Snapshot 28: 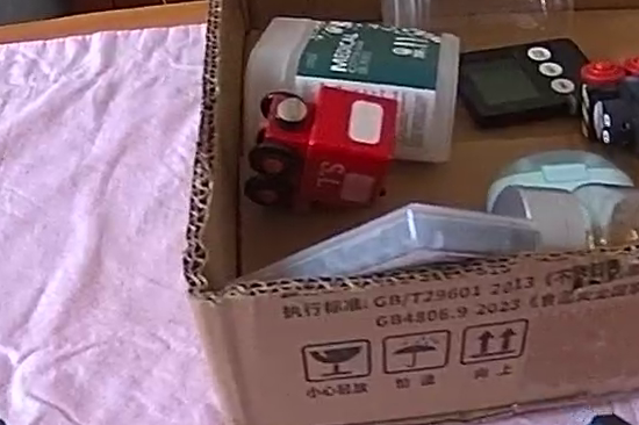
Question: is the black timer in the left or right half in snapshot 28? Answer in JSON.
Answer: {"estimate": "right"}

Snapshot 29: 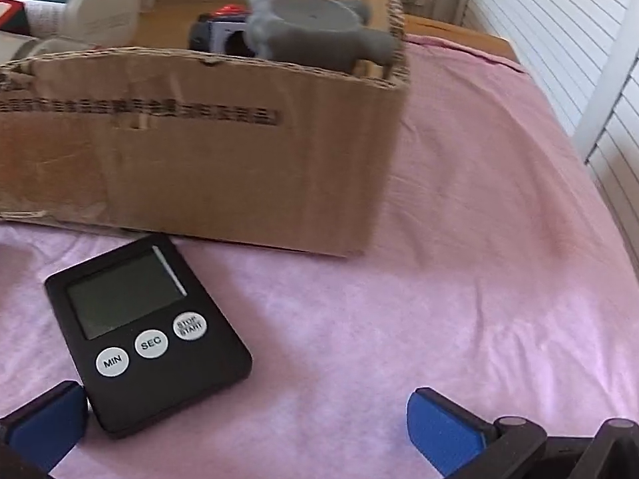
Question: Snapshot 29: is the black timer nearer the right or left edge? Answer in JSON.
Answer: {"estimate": "left"}

